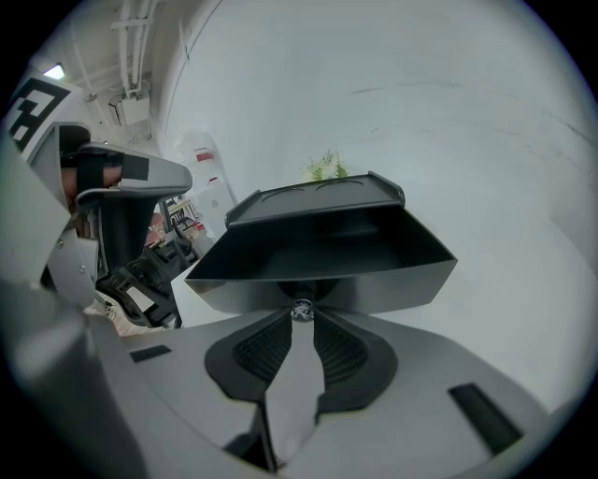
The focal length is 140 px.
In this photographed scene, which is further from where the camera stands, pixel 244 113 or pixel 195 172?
pixel 195 172

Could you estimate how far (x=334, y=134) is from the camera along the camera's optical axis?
0.420 metres

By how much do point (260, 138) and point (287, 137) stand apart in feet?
0.603

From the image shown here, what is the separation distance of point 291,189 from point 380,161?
0.339m

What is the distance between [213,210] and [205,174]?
12.02 inches

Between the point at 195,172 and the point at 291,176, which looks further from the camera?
the point at 195,172

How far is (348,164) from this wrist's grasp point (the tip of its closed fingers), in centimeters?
49.8

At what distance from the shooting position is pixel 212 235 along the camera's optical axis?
1136mm

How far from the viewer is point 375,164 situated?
400 mm

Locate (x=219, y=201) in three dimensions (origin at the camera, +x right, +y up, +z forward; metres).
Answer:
(-0.675, 0.297, 1.060)

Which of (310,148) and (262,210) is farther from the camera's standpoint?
(310,148)

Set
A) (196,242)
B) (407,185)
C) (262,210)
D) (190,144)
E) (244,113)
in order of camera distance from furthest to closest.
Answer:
1. (196,242)
2. (190,144)
3. (244,113)
4. (407,185)
5. (262,210)

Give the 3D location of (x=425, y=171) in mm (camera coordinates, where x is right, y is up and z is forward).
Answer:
(366, 193, 314)

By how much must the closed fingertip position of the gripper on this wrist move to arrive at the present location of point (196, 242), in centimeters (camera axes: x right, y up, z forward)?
(-116.4, -0.6, 128.2)

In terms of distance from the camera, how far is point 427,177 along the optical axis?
1.045 ft

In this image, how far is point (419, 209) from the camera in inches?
14.99

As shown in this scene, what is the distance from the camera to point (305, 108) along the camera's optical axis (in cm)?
41.8

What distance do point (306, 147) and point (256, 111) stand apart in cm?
34.2

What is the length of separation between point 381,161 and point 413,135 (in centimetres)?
12.5

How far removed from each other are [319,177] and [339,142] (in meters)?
0.191

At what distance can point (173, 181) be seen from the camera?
9.4 cm

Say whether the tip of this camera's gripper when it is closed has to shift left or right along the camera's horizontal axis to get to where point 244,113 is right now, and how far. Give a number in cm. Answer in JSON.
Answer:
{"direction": "left", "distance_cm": 29.0}

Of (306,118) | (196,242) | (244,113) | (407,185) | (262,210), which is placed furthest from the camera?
(196,242)

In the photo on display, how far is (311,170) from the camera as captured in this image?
0.383 metres

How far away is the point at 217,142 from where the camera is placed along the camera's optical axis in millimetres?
862

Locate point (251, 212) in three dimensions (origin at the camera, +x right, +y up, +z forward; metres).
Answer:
(-0.071, 0.036, 0.197)
